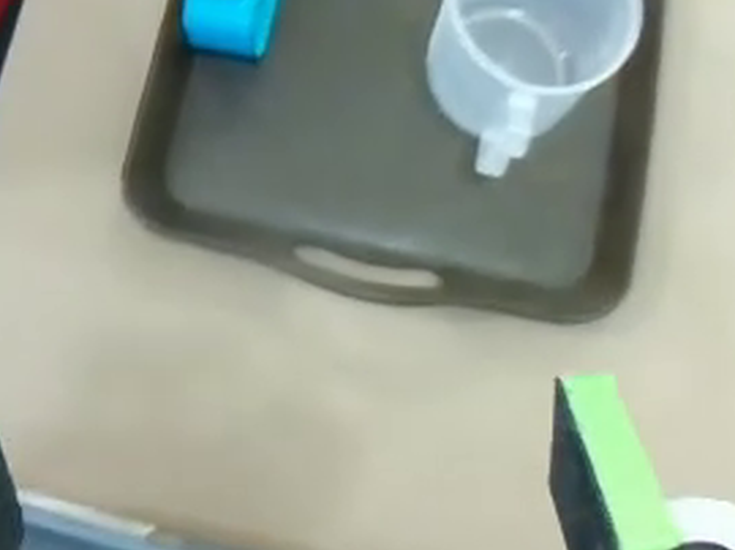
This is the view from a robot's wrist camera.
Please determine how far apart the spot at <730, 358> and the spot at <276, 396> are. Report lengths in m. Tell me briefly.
The spot at <730, 358> and the spot at <276, 396> are 0.270m apart.

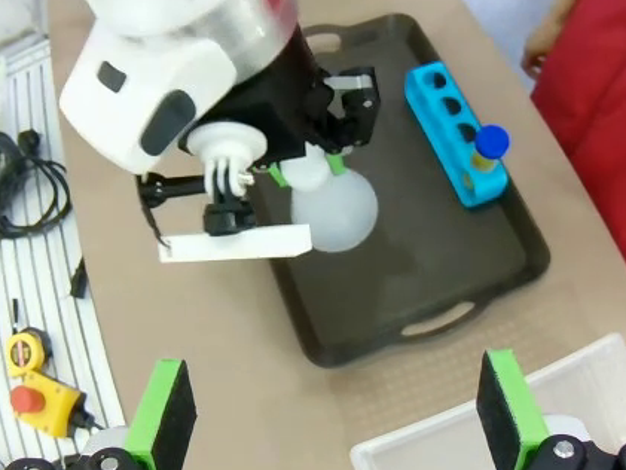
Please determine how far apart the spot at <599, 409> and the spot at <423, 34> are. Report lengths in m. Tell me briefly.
The spot at <599, 409> and the spot at <423, 34> are 0.502m apart.

